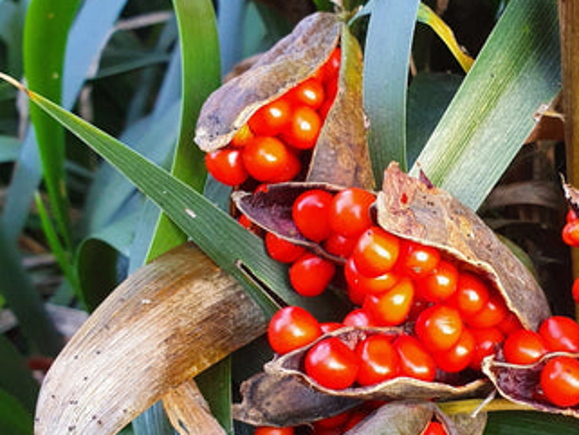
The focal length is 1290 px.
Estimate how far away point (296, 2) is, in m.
0.334
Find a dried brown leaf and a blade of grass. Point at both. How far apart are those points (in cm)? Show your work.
Dried brown leaf: pixel (125, 385), depth ≈ 25.6 cm
Blade of grass: pixel (184, 210), depth ≈ 25.6 cm
Offset across the image ≈ 3.7 cm
Depth offset = 25.6 − 25.6 = 0.0 cm
Total distance = √(offset across the image² + depth offset²) = √(3.7² + 0.0²) = 3.7 cm
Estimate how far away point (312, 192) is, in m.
0.254
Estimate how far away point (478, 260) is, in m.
0.246
